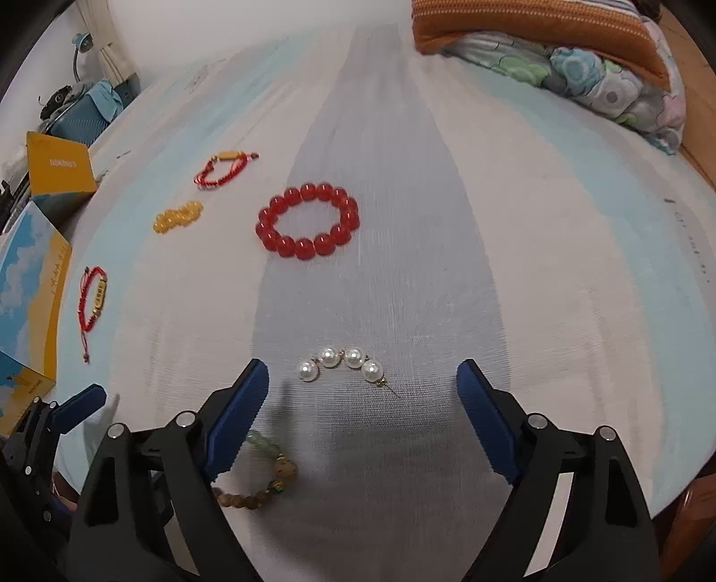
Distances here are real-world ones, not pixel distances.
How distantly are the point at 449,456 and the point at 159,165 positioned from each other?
48.2cm

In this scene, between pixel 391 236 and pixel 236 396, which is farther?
pixel 391 236

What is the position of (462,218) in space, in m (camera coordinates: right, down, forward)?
(0.071, -0.053, 0.188)

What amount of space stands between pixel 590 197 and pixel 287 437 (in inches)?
12.92

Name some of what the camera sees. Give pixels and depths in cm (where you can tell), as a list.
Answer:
- red bead bracelet (308, 220)
- striped bedsheet (560, 269): 16.2 cm

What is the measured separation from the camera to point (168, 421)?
0.423ft

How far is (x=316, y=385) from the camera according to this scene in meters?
0.14

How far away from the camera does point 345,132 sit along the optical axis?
264 millimetres

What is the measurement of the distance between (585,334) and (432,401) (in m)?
0.12

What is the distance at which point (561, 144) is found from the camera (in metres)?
0.25

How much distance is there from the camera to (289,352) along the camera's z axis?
0.15 m

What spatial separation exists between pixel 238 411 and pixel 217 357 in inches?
3.17

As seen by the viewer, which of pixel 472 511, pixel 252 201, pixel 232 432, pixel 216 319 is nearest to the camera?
pixel 232 432

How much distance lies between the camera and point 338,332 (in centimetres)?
15.3

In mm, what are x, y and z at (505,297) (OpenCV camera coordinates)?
(87, 4, 156)

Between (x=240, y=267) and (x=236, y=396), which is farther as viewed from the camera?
(x=240, y=267)

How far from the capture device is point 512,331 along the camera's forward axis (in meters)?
0.14

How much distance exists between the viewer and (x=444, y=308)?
156 mm
